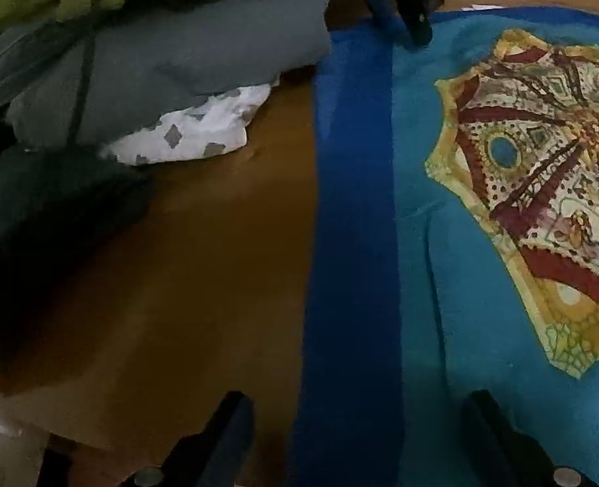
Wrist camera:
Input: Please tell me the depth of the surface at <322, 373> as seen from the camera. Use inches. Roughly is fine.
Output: about 5 in
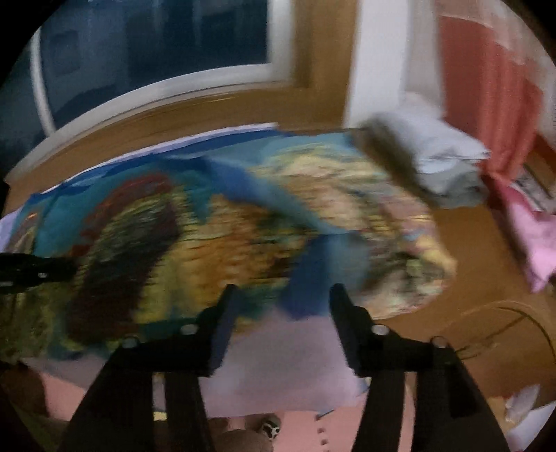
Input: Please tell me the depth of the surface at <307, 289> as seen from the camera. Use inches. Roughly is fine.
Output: about 7 in
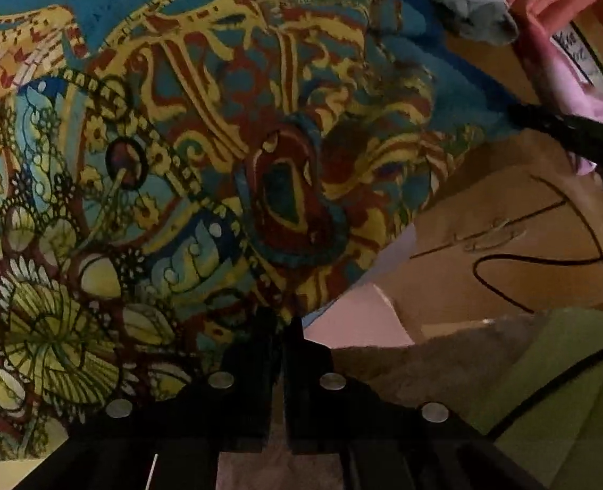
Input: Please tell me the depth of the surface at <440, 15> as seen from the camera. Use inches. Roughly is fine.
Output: about 11 in
